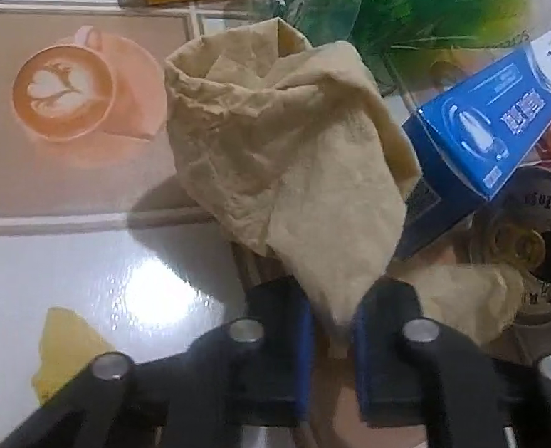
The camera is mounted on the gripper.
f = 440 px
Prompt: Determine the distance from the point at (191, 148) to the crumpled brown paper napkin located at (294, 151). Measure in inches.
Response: ~1.0 in

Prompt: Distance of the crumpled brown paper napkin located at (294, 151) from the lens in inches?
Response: ~3.8 in

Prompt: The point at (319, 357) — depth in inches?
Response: ~5.2 in

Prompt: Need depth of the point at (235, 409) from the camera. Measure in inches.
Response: ~2.8 in

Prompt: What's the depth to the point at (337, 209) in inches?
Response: ~3.7 in

